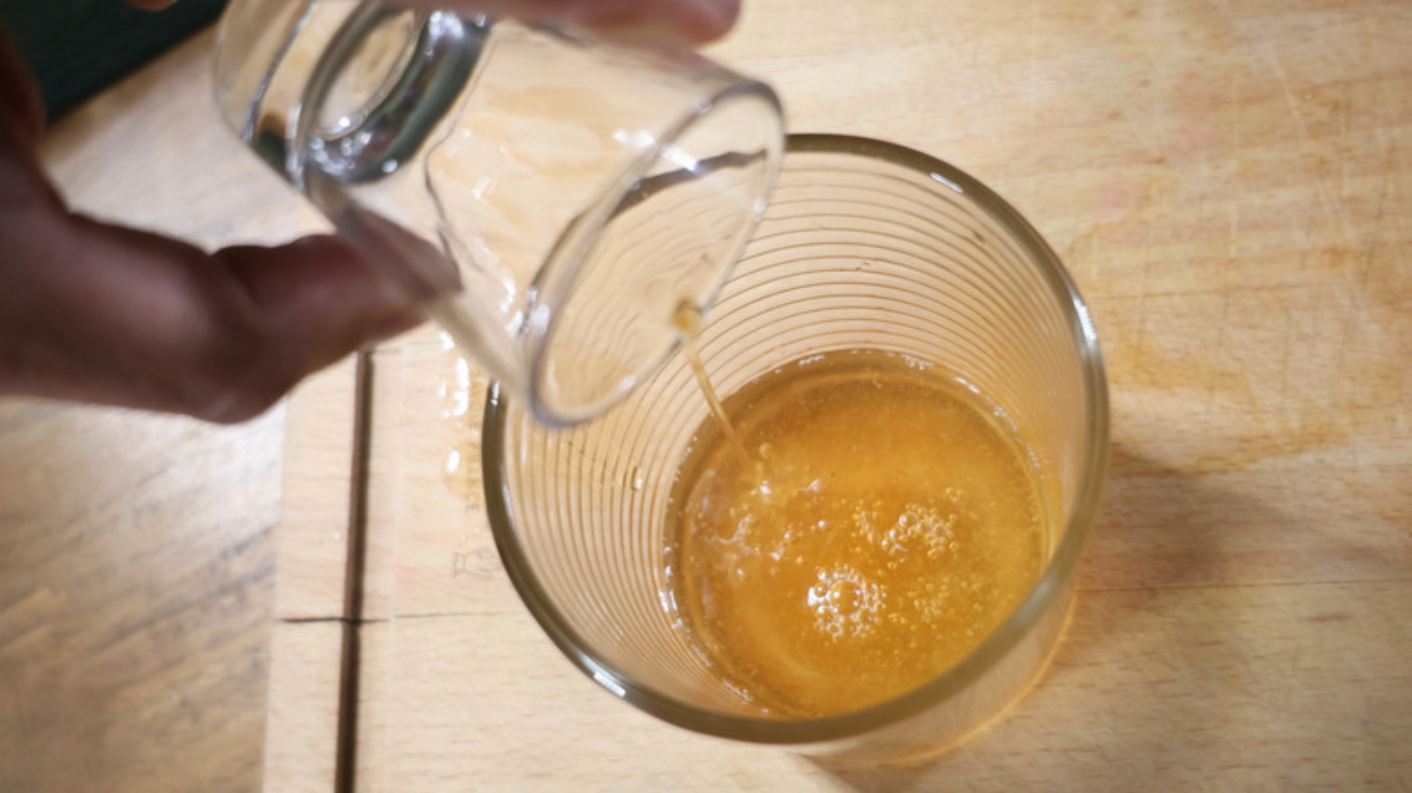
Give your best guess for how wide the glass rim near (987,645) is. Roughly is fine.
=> 8 cm
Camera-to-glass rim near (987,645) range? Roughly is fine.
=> 26 cm
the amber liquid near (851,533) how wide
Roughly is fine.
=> 6 cm
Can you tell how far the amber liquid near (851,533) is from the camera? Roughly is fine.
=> 31 cm
